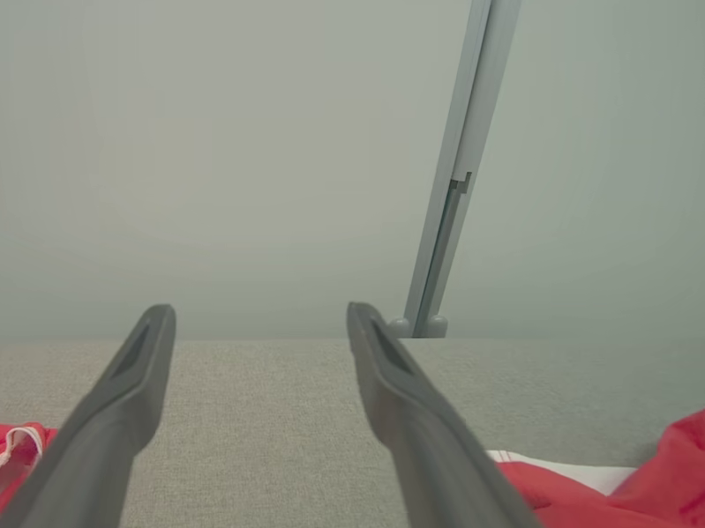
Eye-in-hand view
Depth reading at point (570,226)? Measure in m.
0.830 m
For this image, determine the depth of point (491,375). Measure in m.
0.438 m
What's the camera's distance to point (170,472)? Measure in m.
0.259 m
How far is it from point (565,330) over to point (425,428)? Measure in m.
0.949 m
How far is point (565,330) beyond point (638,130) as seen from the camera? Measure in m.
0.139 m
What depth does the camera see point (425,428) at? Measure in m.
0.073 m
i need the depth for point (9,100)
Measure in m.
0.484 m
